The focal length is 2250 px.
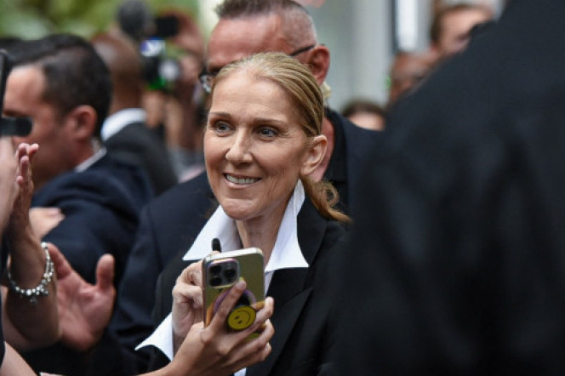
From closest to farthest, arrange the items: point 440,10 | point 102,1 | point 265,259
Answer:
point 265,259 → point 440,10 → point 102,1

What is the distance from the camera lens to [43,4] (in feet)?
167

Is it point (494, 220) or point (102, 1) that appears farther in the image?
point (102, 1)

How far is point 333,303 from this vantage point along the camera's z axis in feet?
18.0

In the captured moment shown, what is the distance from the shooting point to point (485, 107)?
99.7 inches

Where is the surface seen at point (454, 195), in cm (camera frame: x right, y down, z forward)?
(19, 1, 247)

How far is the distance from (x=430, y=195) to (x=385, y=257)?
0.29ft

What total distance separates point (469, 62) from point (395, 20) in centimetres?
2078

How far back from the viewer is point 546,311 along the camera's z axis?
2416 millimetres

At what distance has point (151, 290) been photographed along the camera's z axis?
7.22 metres

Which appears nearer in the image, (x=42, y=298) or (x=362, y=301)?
(x=362, y=301)

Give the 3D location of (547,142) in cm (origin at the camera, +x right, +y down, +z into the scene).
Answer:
(29, -5, 246)

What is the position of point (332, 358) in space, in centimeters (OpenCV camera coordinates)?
(11, 39, 519)

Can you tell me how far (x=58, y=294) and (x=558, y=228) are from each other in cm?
509

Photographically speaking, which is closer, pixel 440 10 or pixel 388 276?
pixel 388 276

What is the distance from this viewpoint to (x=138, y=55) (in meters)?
12.7

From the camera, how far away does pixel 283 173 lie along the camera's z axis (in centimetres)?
566

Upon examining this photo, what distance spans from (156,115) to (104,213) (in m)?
6.58

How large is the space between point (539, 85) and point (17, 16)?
3994 cm

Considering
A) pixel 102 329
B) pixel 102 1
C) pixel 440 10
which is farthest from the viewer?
pixel 102 1

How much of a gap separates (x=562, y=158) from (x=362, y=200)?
27cm

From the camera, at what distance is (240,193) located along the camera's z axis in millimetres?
5597

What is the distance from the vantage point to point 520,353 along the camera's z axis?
243cm
